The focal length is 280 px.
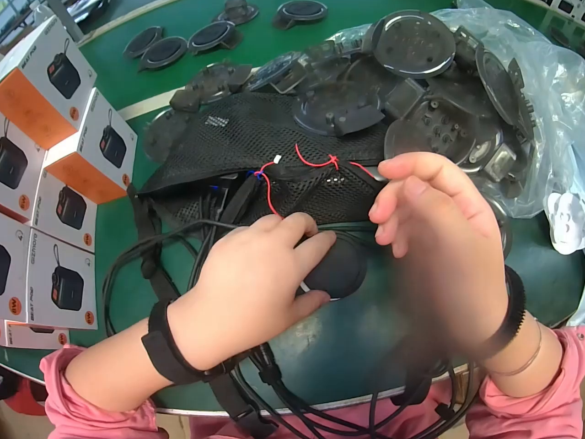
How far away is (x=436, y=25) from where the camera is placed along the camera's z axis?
0.22 meters

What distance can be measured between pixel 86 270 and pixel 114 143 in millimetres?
159

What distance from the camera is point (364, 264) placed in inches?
10.16

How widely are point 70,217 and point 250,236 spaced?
249 mm

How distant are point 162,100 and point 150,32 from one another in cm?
25.3

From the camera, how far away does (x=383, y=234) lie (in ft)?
0.58

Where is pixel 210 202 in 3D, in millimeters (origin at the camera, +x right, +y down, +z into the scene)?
(-86, -17, 288)

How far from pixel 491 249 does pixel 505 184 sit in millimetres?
199

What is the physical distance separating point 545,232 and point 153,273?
46.9 centimetres

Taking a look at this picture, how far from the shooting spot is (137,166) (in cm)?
33.1

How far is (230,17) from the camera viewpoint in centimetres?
43.8

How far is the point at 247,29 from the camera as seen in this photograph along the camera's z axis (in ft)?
1.44

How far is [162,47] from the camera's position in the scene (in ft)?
1.33

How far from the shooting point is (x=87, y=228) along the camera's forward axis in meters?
0.29

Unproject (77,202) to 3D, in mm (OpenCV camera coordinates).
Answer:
(-272, -20, 280)

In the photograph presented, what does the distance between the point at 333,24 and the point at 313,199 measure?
48.3 cm

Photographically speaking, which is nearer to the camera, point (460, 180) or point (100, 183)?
point (460, 180)

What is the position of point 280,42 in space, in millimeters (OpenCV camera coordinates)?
(-28, -358, 491)

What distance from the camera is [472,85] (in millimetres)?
248
